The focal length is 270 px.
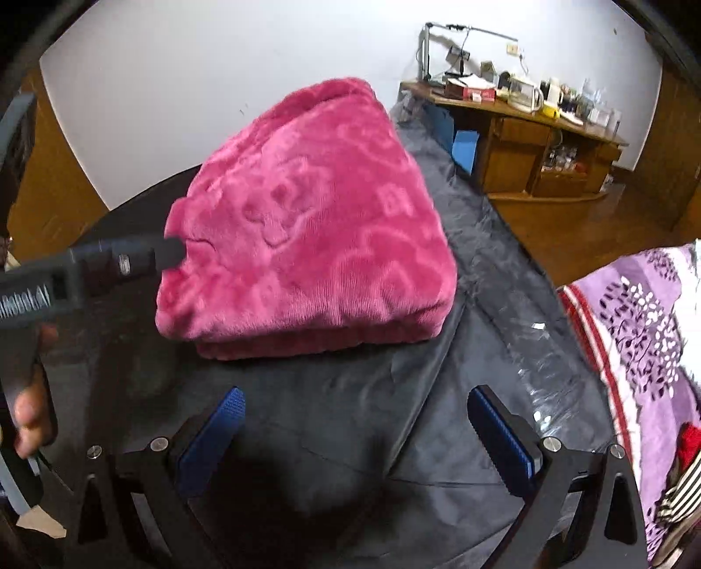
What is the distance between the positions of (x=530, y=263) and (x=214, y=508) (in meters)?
0.330

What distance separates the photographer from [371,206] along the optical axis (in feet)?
0.533

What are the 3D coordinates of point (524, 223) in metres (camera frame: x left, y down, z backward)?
(-0.908, -0.436, -1.163)

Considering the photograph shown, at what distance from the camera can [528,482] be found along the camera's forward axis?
0.052 m

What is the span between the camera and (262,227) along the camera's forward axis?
170mm

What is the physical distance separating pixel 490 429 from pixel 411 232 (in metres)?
0.118

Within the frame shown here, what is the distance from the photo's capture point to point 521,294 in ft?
0.635

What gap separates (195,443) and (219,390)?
0.133 meters

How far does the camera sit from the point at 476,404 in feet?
0.312

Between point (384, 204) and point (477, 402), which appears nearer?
point (477, 402)

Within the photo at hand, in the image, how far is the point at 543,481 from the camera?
46 mm

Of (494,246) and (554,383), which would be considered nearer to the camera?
(554,383)

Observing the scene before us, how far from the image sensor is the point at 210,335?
159 millimetres

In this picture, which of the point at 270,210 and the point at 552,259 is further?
the point at 552,259

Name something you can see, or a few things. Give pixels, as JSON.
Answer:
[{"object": "cluttered wooden desk", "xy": [526, 131]}]

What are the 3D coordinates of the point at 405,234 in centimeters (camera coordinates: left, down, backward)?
(-3.2, -4.3, -15.6)

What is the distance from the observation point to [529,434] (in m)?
0.066

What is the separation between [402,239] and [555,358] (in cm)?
15.2
